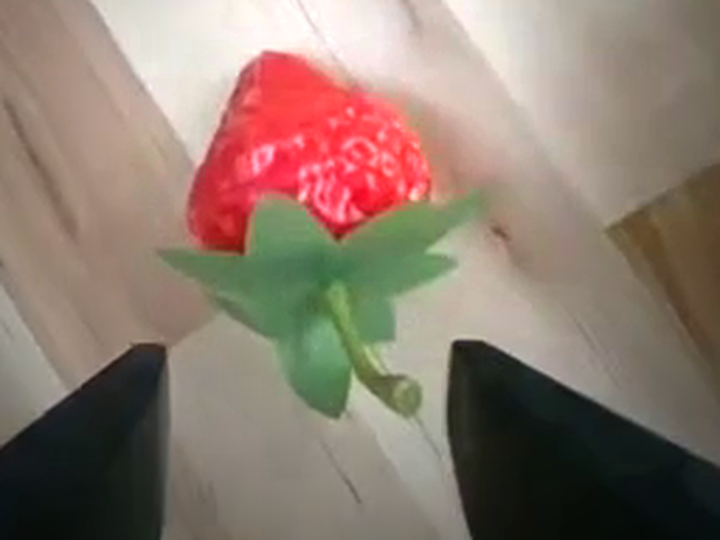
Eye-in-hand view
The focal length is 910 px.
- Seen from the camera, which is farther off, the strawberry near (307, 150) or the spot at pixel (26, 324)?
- The spot at pixel (26, 324).
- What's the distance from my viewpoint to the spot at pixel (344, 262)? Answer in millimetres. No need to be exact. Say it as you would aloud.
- One hundred five millimetres.
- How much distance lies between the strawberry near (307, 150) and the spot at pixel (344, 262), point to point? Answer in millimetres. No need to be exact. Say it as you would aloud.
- Fourteen millimetres.
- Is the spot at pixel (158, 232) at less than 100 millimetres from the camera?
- No.
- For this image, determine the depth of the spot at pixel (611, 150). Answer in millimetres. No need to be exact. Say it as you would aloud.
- One hundred twenty-three millimetres.
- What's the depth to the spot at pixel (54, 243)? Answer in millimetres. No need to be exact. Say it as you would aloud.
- One hundred forty-nine millimetres.
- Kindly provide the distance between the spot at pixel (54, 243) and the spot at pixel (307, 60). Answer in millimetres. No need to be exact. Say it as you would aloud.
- Fifty-four millimetres.
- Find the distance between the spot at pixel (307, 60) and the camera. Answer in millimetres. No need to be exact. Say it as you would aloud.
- One hundred thirty-one millimetres.
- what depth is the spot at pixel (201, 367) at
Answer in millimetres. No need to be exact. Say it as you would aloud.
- One hundred forty-six millimetres.
